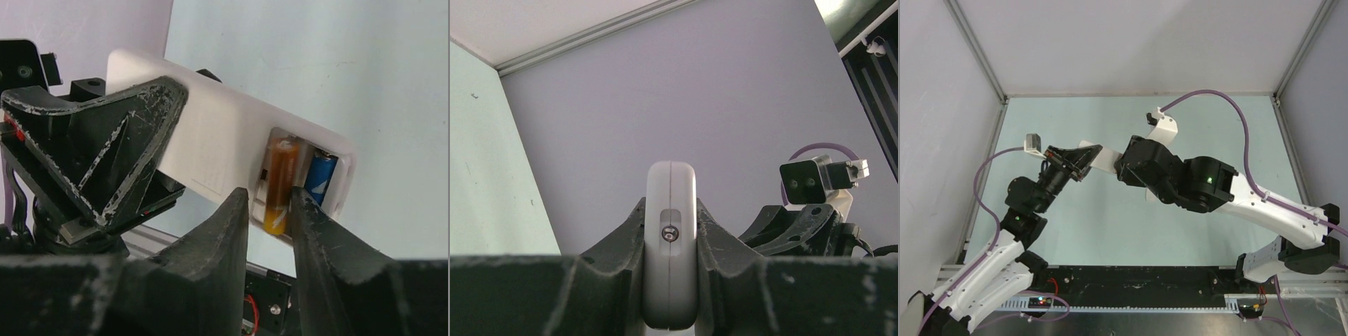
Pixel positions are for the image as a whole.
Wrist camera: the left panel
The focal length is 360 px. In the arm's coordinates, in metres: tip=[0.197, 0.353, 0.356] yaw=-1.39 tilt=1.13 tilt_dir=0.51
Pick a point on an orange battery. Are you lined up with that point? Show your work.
Orange battery: at (282, 183)
Going straight down, the gripper lands at: (270, 196)
Error right in the image ≈ 0.008 m
Error up in the image ≈ 0.006 m
Image right, in the arm's axes = (cos(yaw), sin(yaw)) = (cos(-1.39), sin(-1.39)) = (0.180, -0.984)
Image up, in the arm's axes = (-sin(yaw), cos(yaw)) = (0.984, 0.180)
Move = error right × image right + error up × image up = 0.008 × (0.180, -0.984) + 0.006 × (0.984, 0.180) = (0.007, -0.007) m
Goal = tip + move = (0.197, 0.353) + (0.007, -0.007) = (0.204, 0.346) m
Length of the move = √(0.007² + (-0.007)²) = 0.010 m
Lined up (within 0.02 m)? 0.010 < 0.02, so yes
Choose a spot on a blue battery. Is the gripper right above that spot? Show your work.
Blue battery: at (321, 175)
Going straight down, the gripper lands at: (270, 196)
Error right in the image ≈ 0.022 m
Error up in the image ≈ 0.008 m
Image right, in the arm's axes = (cos(yaw), sin(yaw)) = (cos(-1.39), sin(-1.39)) = (0.180, -0.984)
Image up, in the arm's axes = (-sin(yaw), cos(yaw)) = (0.984, 0.180)
Move = error right × image right + error up × image up = 0.022 × (0.180, -0.984) + 0.008 × (0.984, 0.180) = (0.012, -0.020) m
Goal = tip + move = (0.197, 0.353) + (0.012, -0.020) = (0.209, 0.333) m
Length of the move = √(0.012² + (-0.020)²) = 0.023 m
Lined up (within 0.02 m)? 0.023 ≥ 0.02, so no
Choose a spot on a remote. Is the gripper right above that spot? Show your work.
Remote: at (206, 132)
Going straight down, the gripper lands at: (270, 196)
Error right in the image ≈ -0.026 m
Error up in the image ≈ 0.028 m
Image right, in the arm's axes = (cos(yaw), sin(yaw)) = (cos(-1.39), sin(-1.39)) = (0.180, -0.984)
Image up, in the arm's axes = (-sin(yaw), cos(yaw)) = (0.984, 0.180)
Move = error right × image right + error up × image up = -0.026 × (0.180, -0.984) + 0.028 × (0.984, 0.180) = (0.023, 0.031) m
Goal = tip + move = (0.197, 0.353) + (0.023, 0.031) = (0.220, 0.384) m
Length of the move = √(0.023² + 0.031²) = 0.039 m
Lined up (within 0.02 m)? 0.039 ≥ 0.02, so no
